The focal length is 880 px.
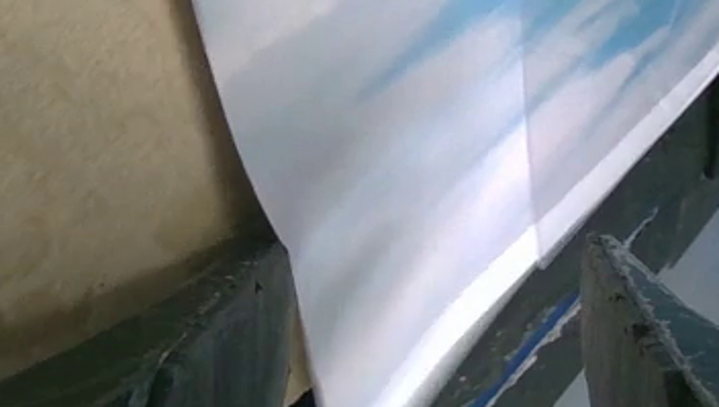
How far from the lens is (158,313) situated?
0.110 meters

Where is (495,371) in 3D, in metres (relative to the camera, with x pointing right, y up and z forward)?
(0.041, -0.049, 0.264)

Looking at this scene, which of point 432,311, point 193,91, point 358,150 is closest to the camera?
point 193,91

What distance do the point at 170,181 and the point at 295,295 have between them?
40 mm

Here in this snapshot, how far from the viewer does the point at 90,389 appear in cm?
8.8

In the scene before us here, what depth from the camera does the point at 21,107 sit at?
4.22 inches

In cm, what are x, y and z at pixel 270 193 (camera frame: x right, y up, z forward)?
(-1.4, 0.2, 14.6)

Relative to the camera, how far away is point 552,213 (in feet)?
0.764

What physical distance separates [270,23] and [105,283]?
0.141ft

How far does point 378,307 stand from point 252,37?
0.257ft

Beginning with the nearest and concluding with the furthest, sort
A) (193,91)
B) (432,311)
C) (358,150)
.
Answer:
(193,91) → (358,150) → (432,311)

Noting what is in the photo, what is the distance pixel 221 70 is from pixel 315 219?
0.134 feet

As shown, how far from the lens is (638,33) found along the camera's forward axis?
0.737 feet

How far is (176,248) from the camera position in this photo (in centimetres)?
13.8

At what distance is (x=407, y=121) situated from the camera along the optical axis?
0.165m

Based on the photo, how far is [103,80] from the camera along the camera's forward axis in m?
0.113

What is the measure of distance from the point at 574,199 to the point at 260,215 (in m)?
0.120

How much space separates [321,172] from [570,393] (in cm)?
21.7

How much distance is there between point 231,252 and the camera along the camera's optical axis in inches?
5.27

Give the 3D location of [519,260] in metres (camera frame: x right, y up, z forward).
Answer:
(0.043, -0.015, 0.232)

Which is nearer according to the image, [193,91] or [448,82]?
[193,91]

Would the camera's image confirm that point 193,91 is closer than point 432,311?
Yes
